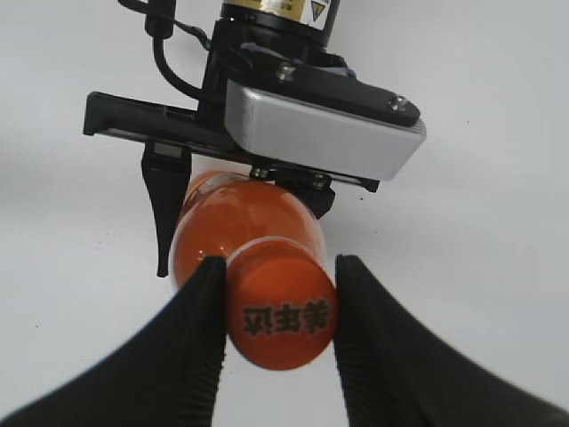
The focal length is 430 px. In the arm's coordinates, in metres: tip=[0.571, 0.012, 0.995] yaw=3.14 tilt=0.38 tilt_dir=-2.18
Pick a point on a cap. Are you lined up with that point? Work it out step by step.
Cap: pixel (282, 315)
Going straight down, the gripper lands at: (282, 289)
Offset right in the image ≈ -0.004 m
Offset up in the image ≈ -0.002 m
Image right, in the arm's axes = (cos(yaw), sin(yaw)) = (cos(3.14), sin(3.14)) = (-1.000, 0.002)
Image up, in the arm's axes = (-sin(yaw), cos(yaw)) = (-0.002, -1.000)
Move = offset right × image right + offset up × image up = -0.004 × (-1.000, 0.002) + (-0.002) × (-0.002, -1.000) = (0.004, 0.002) m
Goal = tip + move = (0.571, 0.012) + (0.004, 0.002) = (0.575, 0.014) m
Distance to move = √(0.004² + 0.002²) = 0.004 m
Lined up (within 0.02 m)? 0.004 < 0.02, so yes
